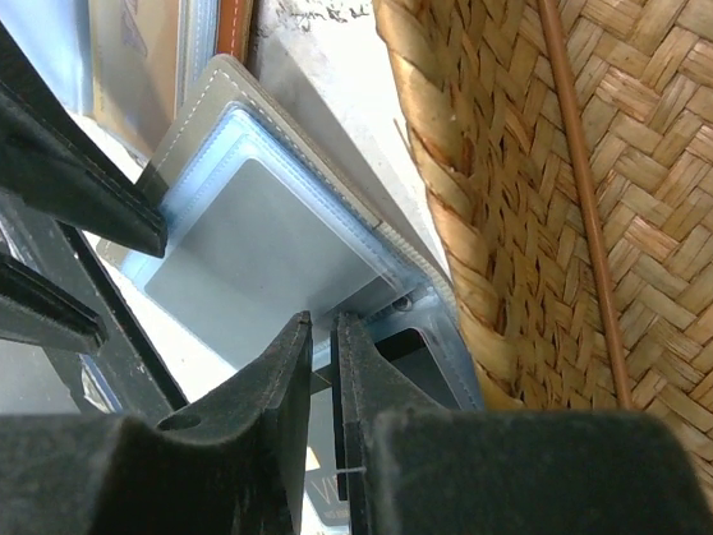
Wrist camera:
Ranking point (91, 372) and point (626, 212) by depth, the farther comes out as point (91, 372).
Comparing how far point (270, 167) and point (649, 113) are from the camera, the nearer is point (649, 113).
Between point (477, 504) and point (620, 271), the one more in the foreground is point (477, 504).
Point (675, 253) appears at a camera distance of 102 mm.
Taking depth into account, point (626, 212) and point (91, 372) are 317 mm apart.
